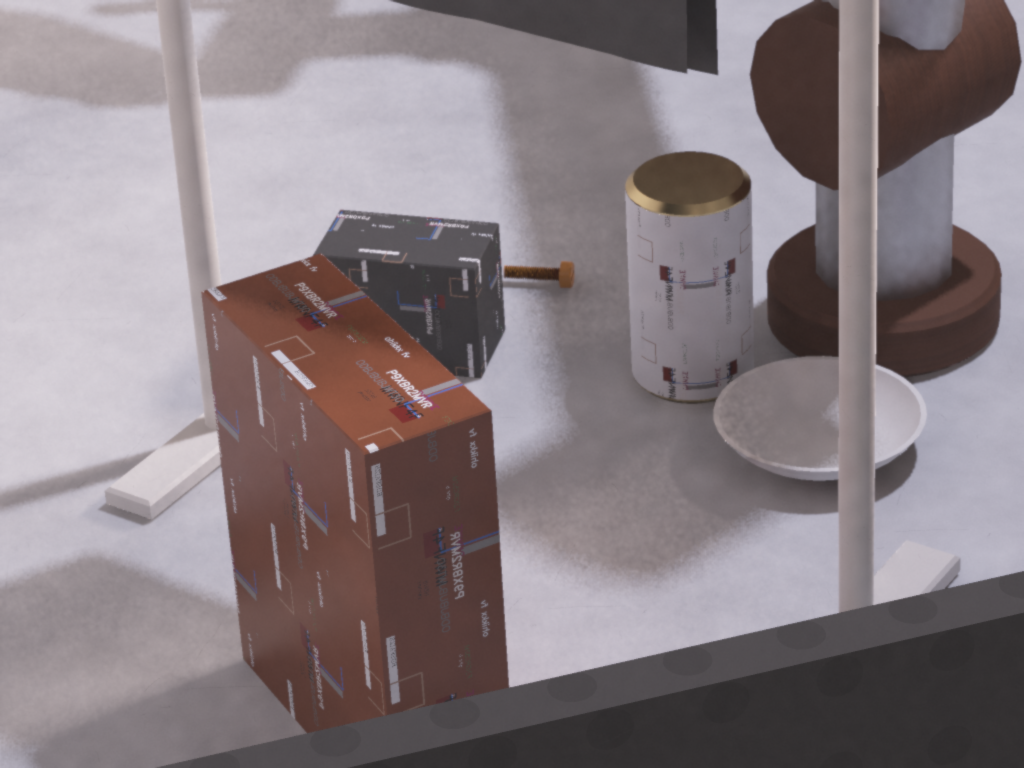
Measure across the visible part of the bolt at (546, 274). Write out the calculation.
Real size ~ 4.2 cm
Endpoints: (503, 274), (574, 274)
Size in the image = 574 - 503 = 71 px
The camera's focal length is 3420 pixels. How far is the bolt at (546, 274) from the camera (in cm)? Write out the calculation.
Distance from the camera = focal length * real size / size in the image = 3420 * 4.2 / 71 = 202.3 cm
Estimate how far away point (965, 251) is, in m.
1.878
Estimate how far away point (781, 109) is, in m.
1.799
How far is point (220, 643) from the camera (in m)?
1.665
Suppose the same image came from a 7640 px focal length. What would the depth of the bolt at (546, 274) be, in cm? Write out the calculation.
Distance from the camera = focal length * real size / size in the image = 7640 * 4.2 / 71 = 451.9 cm
